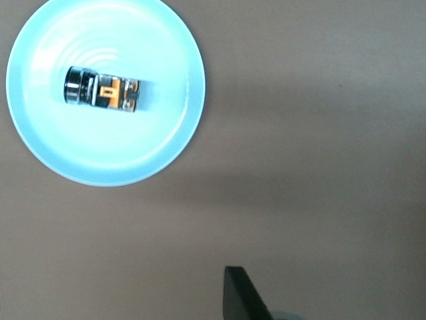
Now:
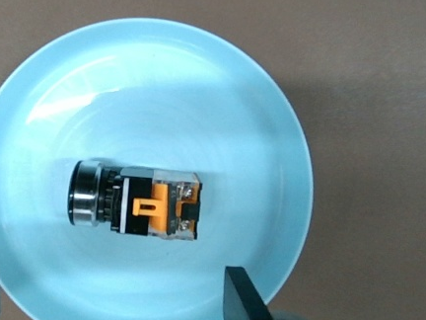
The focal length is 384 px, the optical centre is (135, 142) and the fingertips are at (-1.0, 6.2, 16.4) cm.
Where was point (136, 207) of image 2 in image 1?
[101, 91]
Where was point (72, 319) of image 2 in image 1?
[63, 158]
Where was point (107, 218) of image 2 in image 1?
[86, 99]
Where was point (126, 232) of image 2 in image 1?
[95, 105]
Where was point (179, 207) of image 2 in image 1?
[126, 93]
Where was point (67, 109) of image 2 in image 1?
[67, 36]
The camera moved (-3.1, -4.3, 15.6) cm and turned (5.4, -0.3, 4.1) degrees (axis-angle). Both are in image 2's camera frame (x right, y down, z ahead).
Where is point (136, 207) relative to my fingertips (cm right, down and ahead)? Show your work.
Same point in image 1: (101, 91)
Lens distortion: small
Corrected for the turn = (101, 91) rotated by (-5.4, 0.3, -4.1) degrees = (101, 130)
Shift in y = 130 - 207 = -77 px
Pixels from centre = 130 - 142 = -12 px
Depth = (focal length * move down - pixels from centre * move ahead) / shift = (384 * (-4.3) - (-12) * 15.6) / (-77) = (-1651.2 - (-187.2)) / (-77) = -1464 / (-77) = 19.0 cm
Right of the camera = (x - centre x) * depth / focal length = (136 - 135) * 19.0 / 384 = 0.0 cm
Down from the camera = (y - centre y) * depth / focal length = (207 - 142) * 19.0 / 384 = 3.2 cm
From the fingertips = (right, down, depth) - fingertips = (0.0, 3.2, 19.0) - (-1.0, 6.2, 16.4) = (1.0, -3.0, 2.6) cm
Would the fingertips close on that exact spot? no
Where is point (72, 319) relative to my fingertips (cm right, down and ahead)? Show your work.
Same point in image 1: (63, 158)
Lens distortion: small
Corrected for the turn = (63, 158) rotated by (-5.4, 0.3, -4.1) degrees = (67, 200)
Shift in y = 200 - 319 = -119 px
Pixels from centre = 200 - 142 = 58 px
Depth = (focal length * move down - pixels from centre * move ahead) / shift = (384 * (-4.3) - 58 * 15.6) / (-119) = (-1651.2 - 904.8) / (-119) = -2556 / (-119) = 21.5 cm
Right of the camera = (x - centre x) * depth / focal length = (72 - 135) * 21.5 / 384 = -3.5 cm
Down from the camera = (y - centre y) * depth / focal length = (319 - 142) * 21.5 / 384 = 9.9 cm
From the fingertips = (right, down, depth) - fingertips = (-3.5, 9.9, 21.5) - (-1.0, 6.2, 16.4) = (-2.5, 3.7, 5.1) cm
Would the fingertips close on that exact spot? no
